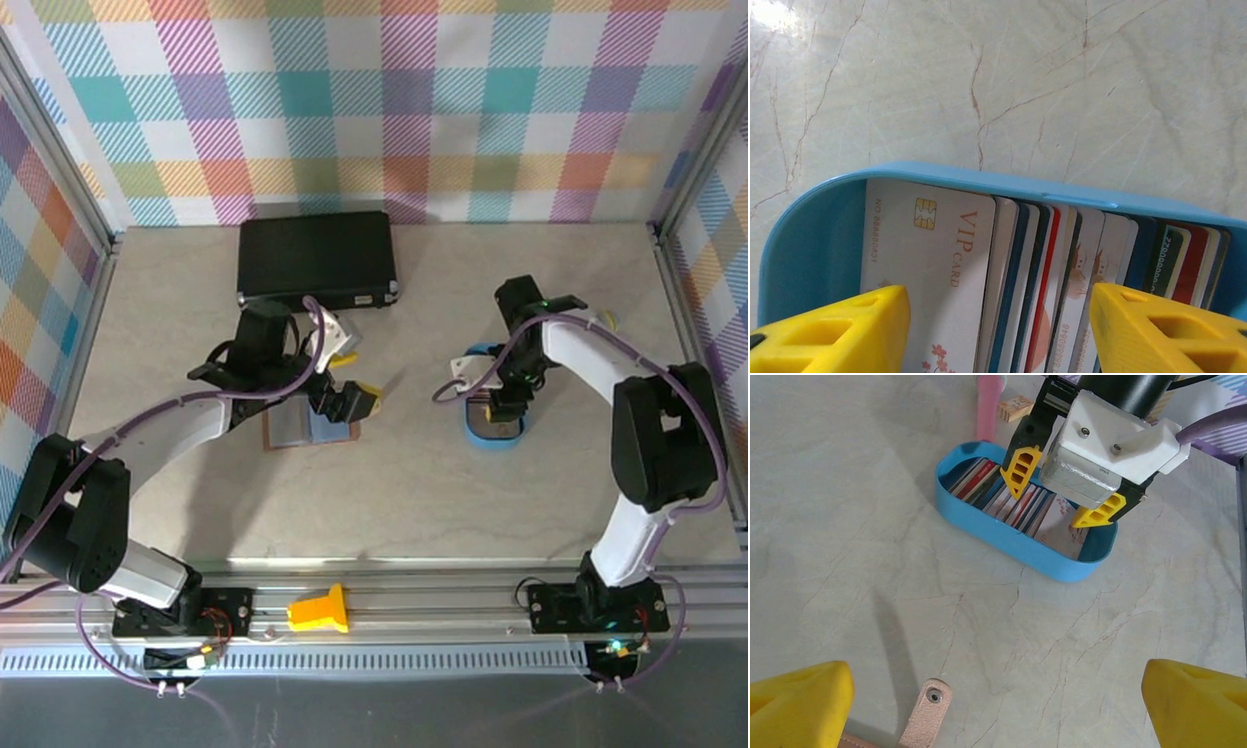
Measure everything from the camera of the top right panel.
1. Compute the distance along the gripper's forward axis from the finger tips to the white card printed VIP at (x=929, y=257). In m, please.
0.028 meters
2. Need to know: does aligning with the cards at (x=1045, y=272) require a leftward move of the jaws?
No
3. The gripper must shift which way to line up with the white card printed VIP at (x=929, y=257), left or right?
Left
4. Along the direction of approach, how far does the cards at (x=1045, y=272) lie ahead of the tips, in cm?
2.5 centimeters
